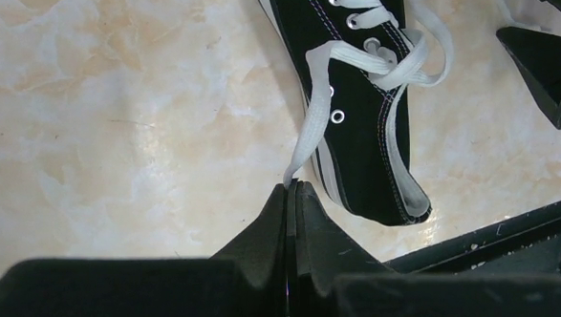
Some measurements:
**Looking at this photo, what's the depth of pixel 41,40? In mm, please. No need to be exact. Number only.**
209

**Where along the depth axis is pixel 453,285, counting from the camera? In mm, please. No need to be exact. Number only.**
33

**Depth estimate for pixel 128,206, please. In mm, please. No need to be exact. Number only.**
259

**Which is the closer of the two, pixel 185,194 or pixel 5,83?**
pixel 5,83

**i need the depth for pixel 64,183
In mm, please. No need to be exact. Number only.**
240

